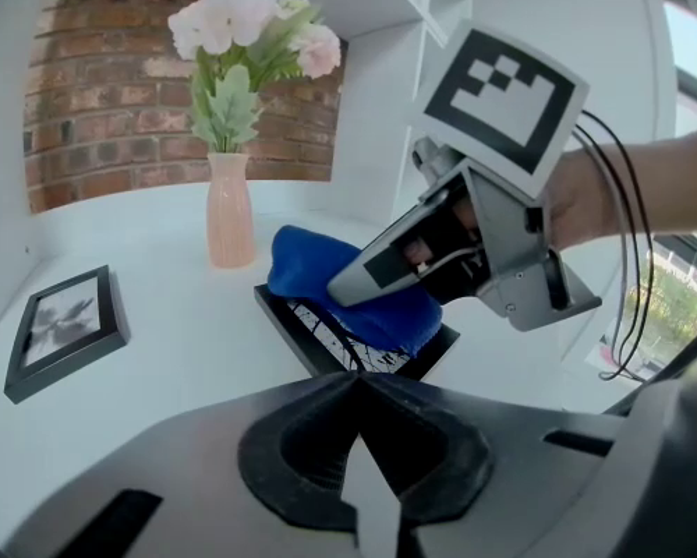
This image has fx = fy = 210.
How far apart, point to point, are the cloth seen at 372,307 and the spot at 331,264?
approx. 45 millimetres

What is the distance between the camera and the cloth seen at 372,307?
approx. 153 millimetres

What depth does the camera see the spot at 452,318 at?
approx. 203 millimetres

Compute the depth of the spot at 259,378 in camera coordinates.
approx. 120 millimetres

